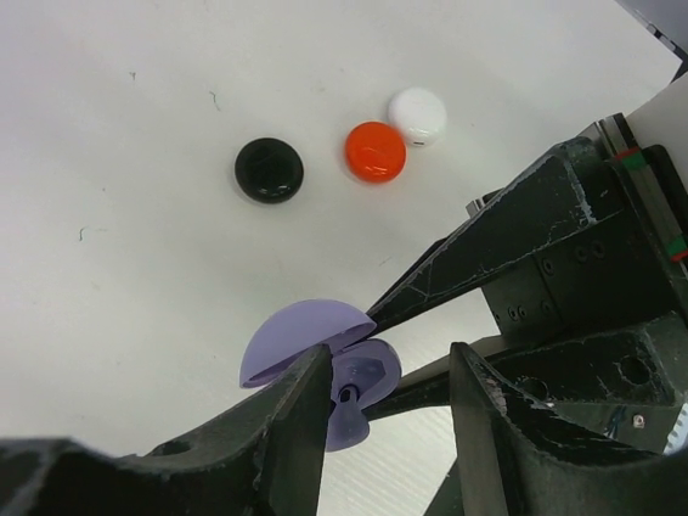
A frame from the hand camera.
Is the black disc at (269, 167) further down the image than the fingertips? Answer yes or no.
No.
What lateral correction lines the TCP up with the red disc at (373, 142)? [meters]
Around 0.013 m to the left.
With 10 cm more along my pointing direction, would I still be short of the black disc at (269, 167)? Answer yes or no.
Yes.
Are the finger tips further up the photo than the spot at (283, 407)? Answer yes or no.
Yes.
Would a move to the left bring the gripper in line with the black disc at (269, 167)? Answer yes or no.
Yes.
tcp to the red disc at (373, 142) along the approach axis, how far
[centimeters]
The red disc at (373, 142) is 23.9 cm ahead.
